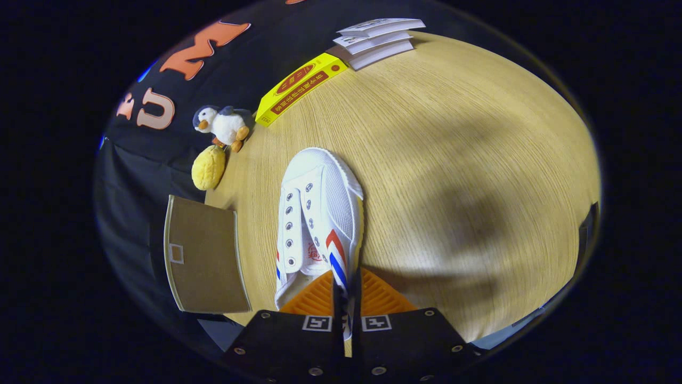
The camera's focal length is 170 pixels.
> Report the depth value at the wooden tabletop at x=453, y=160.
5.4 inches, roughly.
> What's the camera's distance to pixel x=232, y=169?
The camera is 16.8 inches from pixel x=232, y=169.
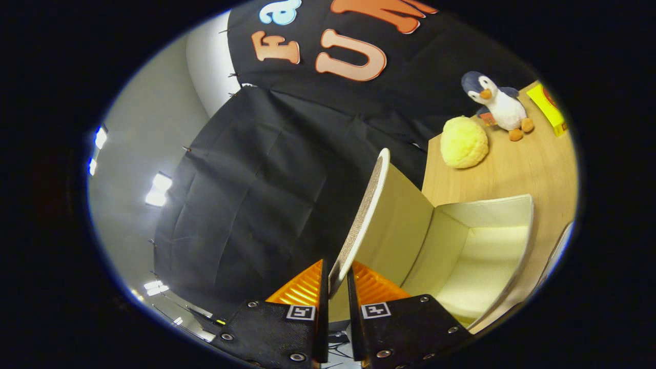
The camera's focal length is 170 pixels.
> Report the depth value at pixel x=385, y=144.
35.4 inches, roughly.
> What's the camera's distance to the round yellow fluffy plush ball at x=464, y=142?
The camera is 12.8 inches from the round yellow fluffy plush ball at x=464, y=142.
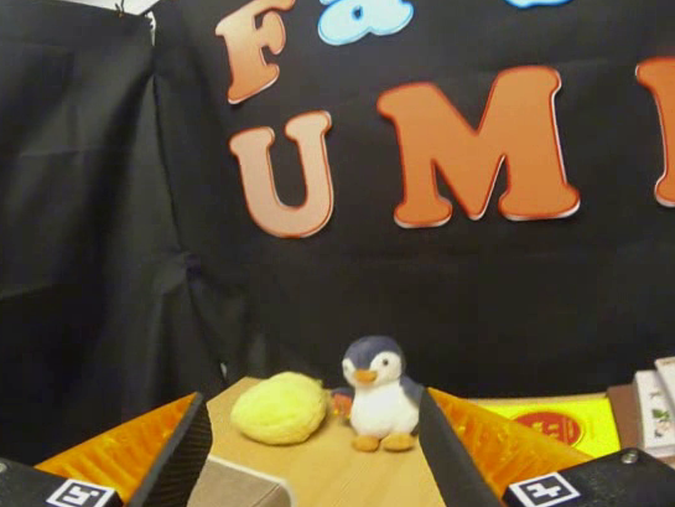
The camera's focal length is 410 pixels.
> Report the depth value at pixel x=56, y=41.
34.5 inches, roughly.
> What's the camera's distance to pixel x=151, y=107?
The camera is 45.4 inches from pixel x=151, y=107.
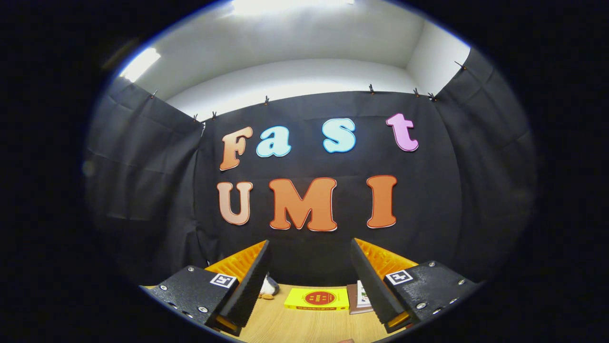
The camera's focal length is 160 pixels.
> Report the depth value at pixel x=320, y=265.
26.8 inches, roughly.
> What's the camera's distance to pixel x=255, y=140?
The camera is 39.0 inches from pixel x=255, y=140.
